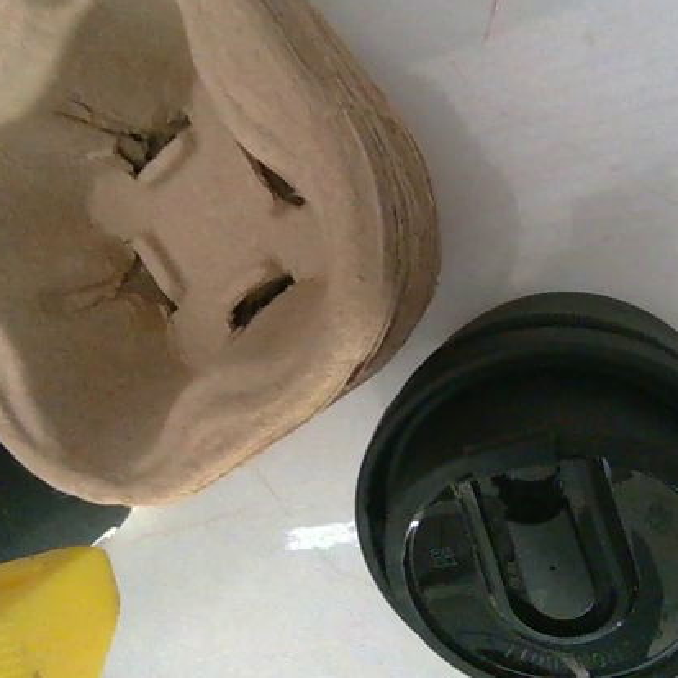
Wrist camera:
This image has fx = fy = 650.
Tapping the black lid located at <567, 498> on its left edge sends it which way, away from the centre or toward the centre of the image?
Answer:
Away from the centre.
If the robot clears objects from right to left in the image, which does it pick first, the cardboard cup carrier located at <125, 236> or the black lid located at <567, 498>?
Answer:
The black lid.
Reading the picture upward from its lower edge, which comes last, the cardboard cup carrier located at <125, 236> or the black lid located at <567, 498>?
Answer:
The cardboard cup carrier.
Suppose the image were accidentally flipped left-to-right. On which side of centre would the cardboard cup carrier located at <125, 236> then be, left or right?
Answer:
Right.
